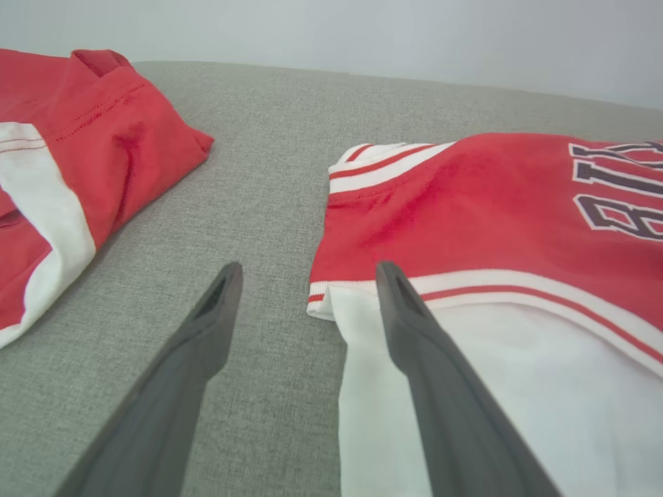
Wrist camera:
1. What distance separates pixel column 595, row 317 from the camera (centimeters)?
13.3
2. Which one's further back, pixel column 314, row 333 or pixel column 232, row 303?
pixel column 314, row 333
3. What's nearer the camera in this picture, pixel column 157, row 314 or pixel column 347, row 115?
pixel column 157, row 314
